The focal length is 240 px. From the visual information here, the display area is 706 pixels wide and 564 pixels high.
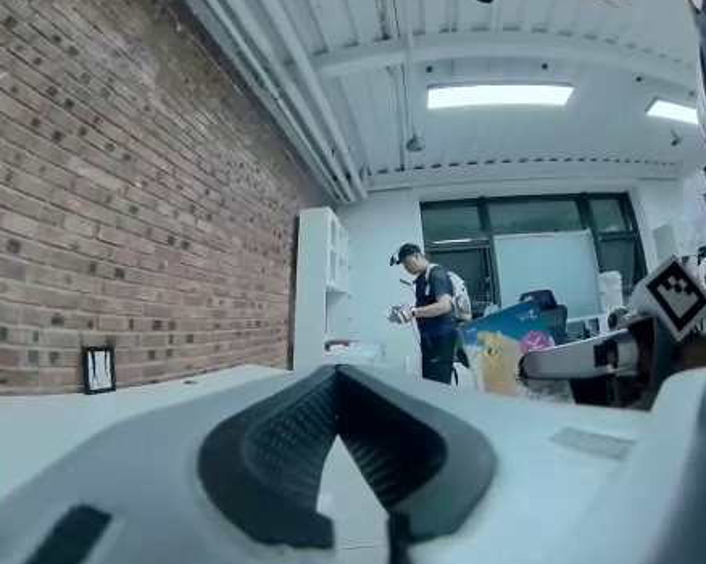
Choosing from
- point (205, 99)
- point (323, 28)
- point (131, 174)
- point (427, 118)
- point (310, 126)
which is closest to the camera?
point (131, 174)

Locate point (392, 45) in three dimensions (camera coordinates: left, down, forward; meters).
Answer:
(-0.323, -1.652, 1.243)

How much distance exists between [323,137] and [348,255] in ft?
4.196

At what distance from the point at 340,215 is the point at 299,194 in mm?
1181

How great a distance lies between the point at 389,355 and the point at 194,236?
2.372 meters

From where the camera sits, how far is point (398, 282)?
9.611 ft

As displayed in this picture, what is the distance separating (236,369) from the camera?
1.168m

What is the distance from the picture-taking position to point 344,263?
248.2 cm

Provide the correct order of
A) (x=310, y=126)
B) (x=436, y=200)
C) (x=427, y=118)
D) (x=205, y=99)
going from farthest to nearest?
1. (x=436, y=200)
2. (x=427, y=118)
3. (x=310, y=126)
4. (x=205, y=99)

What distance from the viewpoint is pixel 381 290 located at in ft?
9.666

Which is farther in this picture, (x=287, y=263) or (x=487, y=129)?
(x=487, y=129)

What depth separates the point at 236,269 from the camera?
1276 millimetres

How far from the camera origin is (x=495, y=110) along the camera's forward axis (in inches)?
77.00

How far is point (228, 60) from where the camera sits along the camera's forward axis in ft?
3.332

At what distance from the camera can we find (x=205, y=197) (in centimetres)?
102.1

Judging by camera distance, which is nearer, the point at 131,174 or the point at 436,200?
the point at 131,174

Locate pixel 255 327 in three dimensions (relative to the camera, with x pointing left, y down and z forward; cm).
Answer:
(60.7, 30.1, 145.7)

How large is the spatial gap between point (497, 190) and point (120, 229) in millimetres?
3930

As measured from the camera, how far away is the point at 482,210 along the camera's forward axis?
10.844ft

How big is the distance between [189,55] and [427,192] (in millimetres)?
3046

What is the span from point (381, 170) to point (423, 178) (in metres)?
0.589

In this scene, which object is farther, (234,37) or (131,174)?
(234,37)

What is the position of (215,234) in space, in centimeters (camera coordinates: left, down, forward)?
(70.3, -23.1, 110.4)
